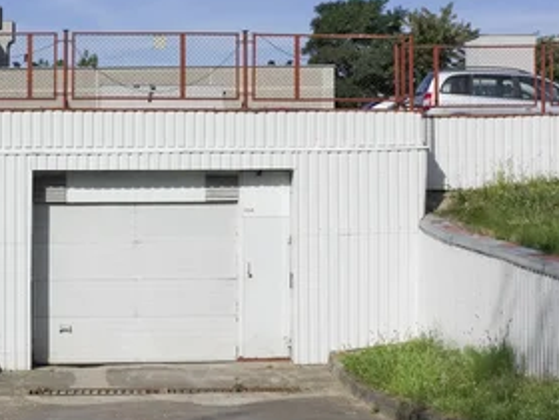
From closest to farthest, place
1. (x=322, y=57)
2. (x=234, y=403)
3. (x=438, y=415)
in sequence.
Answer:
(x=438, y=415) → (x=234, y=403) → (x=322, y=57)

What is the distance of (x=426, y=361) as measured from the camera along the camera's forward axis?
14325 mm

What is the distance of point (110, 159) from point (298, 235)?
2.87 meters

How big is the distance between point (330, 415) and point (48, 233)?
19.1 ft

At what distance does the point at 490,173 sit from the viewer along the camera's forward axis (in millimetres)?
18600

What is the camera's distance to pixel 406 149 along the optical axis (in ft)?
57.3

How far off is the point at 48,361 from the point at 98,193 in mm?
2505

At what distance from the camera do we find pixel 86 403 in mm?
14270

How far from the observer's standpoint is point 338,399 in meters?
14.6

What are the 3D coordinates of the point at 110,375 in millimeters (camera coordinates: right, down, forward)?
(-2309, 2258, 16468)

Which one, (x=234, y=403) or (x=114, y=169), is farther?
(x=114, y=169)

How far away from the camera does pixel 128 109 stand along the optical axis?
1682 centimetres

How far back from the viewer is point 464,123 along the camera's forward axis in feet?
60.9

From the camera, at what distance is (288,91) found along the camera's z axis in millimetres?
18966

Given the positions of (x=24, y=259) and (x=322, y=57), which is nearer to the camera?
(x=24, y=259)

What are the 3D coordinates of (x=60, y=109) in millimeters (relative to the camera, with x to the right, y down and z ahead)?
(-3078, -1418, 16733)

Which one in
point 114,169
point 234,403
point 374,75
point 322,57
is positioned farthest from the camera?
point 374,75

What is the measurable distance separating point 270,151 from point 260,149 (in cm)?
14

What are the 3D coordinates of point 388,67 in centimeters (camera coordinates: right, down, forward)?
(375, -495, 4204)

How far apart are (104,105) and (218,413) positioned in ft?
20.8

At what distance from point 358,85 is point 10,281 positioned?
2188 centimetres

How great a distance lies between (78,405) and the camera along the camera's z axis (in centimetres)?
1407

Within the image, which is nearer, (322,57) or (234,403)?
(234,403)
